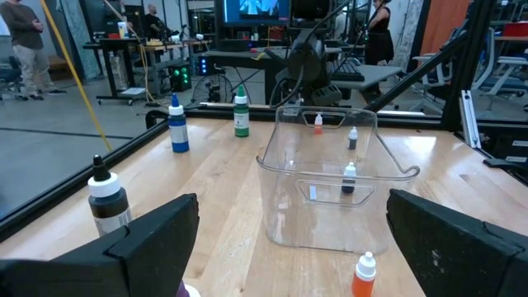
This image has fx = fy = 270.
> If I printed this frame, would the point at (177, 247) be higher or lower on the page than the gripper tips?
In the frame, the point at (177, 247) appears lower than the gripper tips.
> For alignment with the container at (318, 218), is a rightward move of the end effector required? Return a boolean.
True
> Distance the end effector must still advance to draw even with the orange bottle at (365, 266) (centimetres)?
Around 8.8 centimetres forward.
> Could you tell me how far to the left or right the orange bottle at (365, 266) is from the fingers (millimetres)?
Probably 77 millimetres to the right.
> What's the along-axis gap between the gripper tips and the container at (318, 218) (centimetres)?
Something like 14.0 centimetres.
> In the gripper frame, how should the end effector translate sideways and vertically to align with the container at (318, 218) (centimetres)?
You'd move 4.3 centimetres to the right and 10.5 centimetres down.
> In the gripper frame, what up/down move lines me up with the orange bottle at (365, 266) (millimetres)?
Move the gripper 120 millimetres down.
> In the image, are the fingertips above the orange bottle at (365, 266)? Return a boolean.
True.
